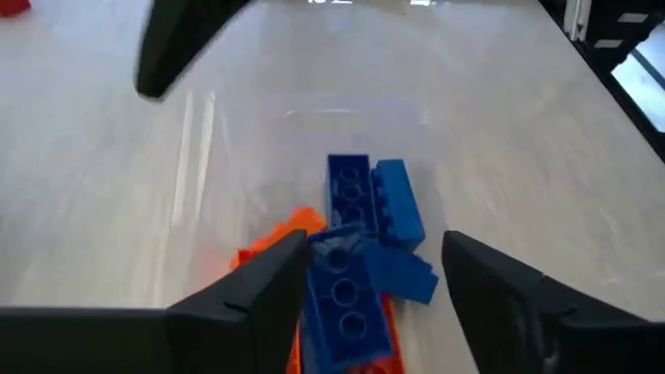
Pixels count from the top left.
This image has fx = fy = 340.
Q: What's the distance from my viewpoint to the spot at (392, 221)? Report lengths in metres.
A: 0.212 metres
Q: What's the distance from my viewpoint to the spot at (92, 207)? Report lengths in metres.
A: 0.245 metres
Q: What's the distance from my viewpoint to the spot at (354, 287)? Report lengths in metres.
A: 0.168 metres
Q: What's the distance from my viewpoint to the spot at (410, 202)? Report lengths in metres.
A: 0.223 metres
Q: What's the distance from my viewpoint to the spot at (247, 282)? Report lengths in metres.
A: 0.071 metres
